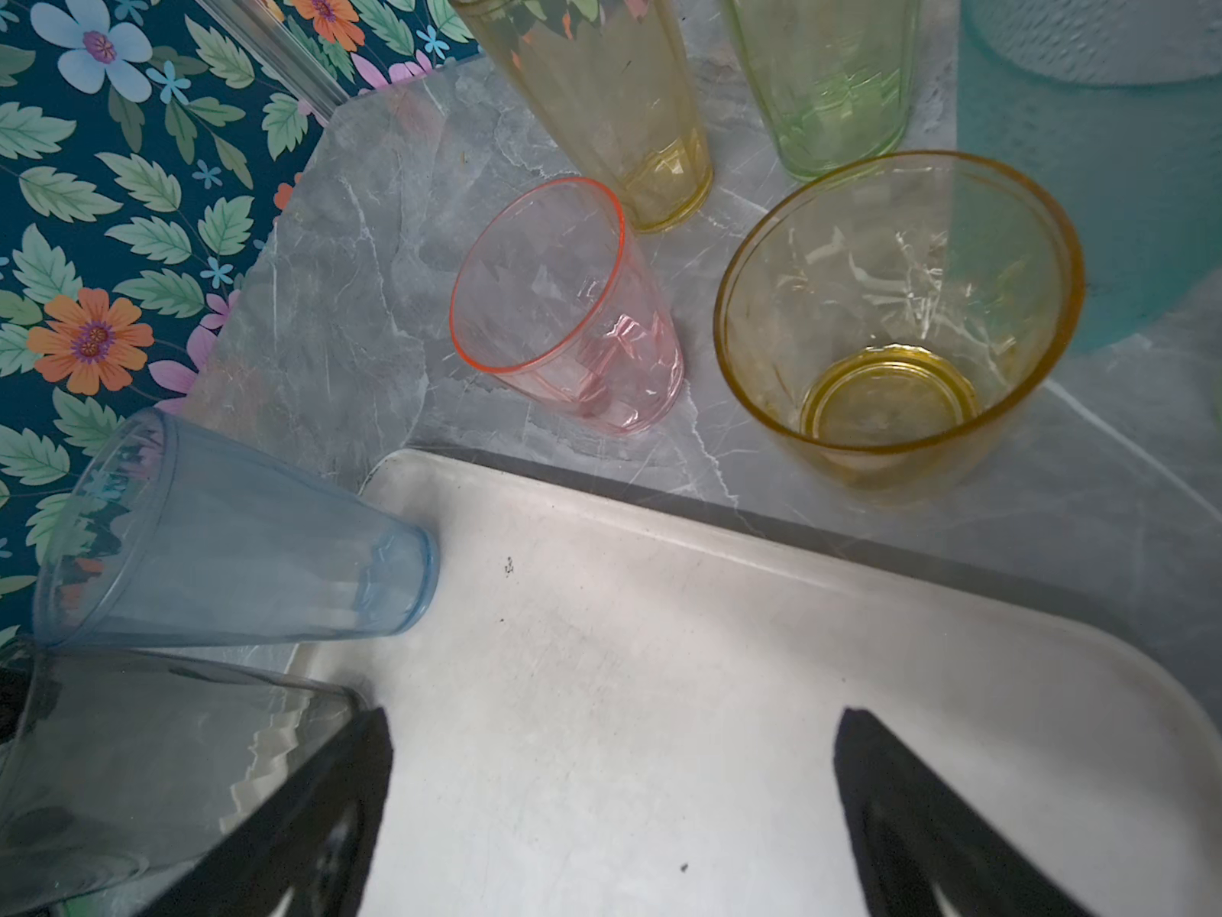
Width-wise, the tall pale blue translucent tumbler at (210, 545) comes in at 79 millimetres.
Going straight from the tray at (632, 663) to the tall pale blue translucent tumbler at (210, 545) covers 169 millimetres.
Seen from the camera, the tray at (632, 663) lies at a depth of 220 millimetres.
